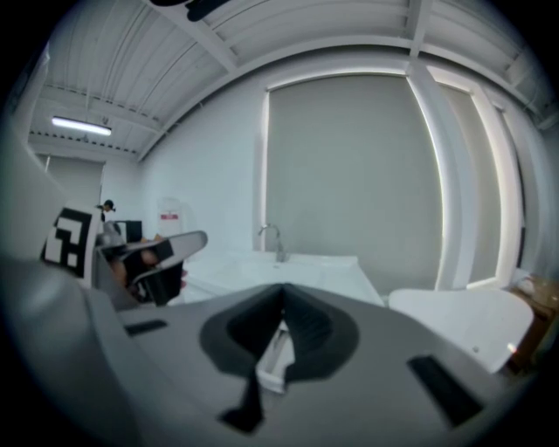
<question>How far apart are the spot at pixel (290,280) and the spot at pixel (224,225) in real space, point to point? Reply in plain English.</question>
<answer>Straight line: 81.0 centimetres.</answer>
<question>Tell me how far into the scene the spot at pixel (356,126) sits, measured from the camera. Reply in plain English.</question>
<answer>85.7 centimetres or so.</answer>
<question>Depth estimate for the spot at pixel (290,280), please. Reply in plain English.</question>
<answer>Around 58.9 centimetres.</answer>
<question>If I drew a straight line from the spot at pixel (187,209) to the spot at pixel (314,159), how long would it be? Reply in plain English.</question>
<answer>It's about 148.6 centimetres.</answer>
